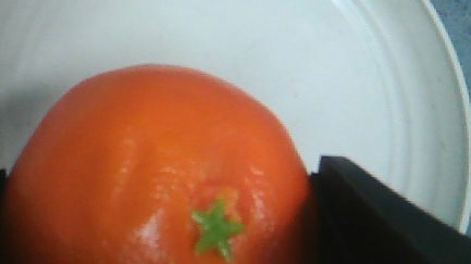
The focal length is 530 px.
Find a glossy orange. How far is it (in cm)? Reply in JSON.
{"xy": [140, 148], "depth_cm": 9.2}
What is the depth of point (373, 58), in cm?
24.2
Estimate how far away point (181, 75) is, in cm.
10.9
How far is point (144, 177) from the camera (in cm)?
8.9
